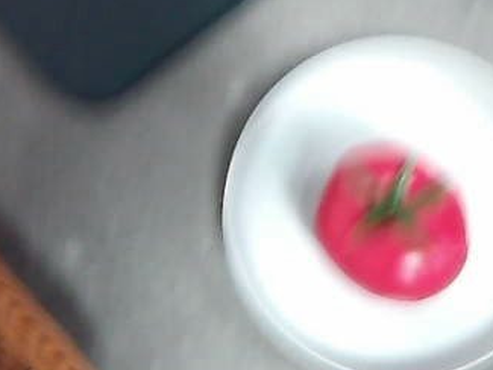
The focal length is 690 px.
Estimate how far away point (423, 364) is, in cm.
38.5
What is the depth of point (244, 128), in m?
0.38
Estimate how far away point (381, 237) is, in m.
0.34
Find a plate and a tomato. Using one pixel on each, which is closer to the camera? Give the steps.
Plate: at (425, 96), depth ~ 38.7 cm
Tomato: at (390, 226), depth ~ 34.0 cm
Compare the depths: 34.0 < 38.7
Answer: tomato
